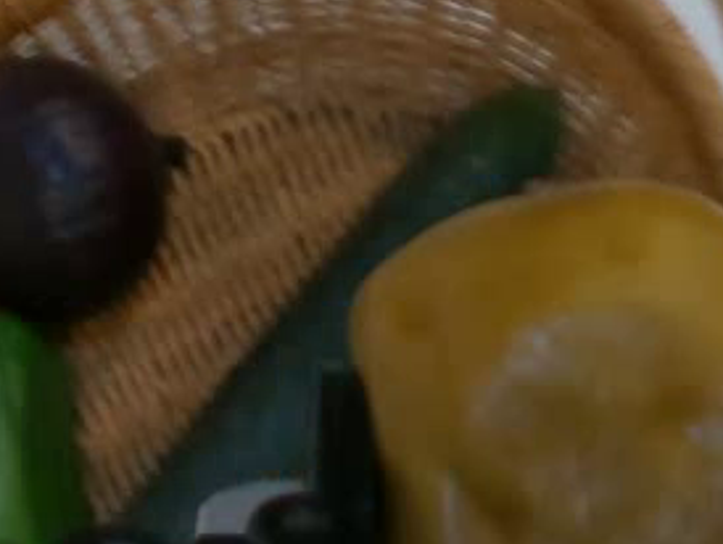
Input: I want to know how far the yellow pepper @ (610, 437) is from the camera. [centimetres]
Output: Close to 15.2 cm.
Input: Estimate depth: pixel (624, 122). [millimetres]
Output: That's 472 mm.
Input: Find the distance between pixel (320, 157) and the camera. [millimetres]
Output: Roughly 511 mm from the viewpoint.
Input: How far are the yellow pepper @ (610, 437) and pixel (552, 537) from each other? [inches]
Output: Just about 0.4 in.
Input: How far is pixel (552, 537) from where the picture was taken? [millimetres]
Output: 150 mm.
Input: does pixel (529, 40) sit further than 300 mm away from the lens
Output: Yep
